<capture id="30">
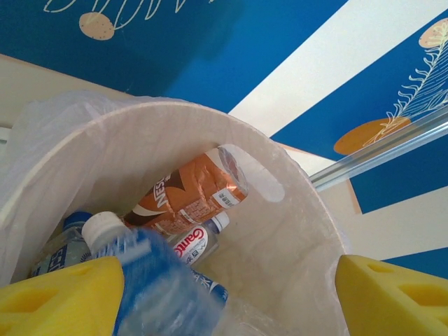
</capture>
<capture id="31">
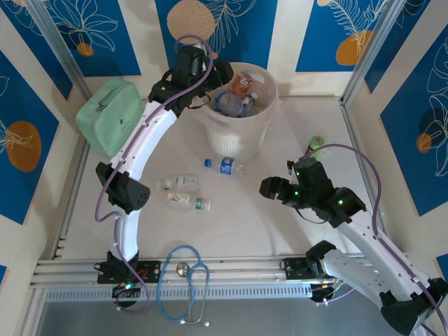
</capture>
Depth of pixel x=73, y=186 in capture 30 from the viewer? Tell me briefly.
Around 0.184 m.

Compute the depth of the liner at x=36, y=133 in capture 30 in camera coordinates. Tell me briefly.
0.148 m.

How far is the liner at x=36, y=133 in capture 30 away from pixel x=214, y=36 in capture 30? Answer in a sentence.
I'd say 0.250 m.

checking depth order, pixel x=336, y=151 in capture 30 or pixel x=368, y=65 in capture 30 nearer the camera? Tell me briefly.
Pixel x=368, y=65 in capture 30, it seems.

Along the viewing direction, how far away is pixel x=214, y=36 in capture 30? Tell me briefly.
Roughly 0.333 m.

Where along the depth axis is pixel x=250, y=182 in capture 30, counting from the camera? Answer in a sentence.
I'd say 0.287 m.

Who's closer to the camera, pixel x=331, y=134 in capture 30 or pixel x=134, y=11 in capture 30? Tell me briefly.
Pixel x=134, y=11 in capture 30, I think.

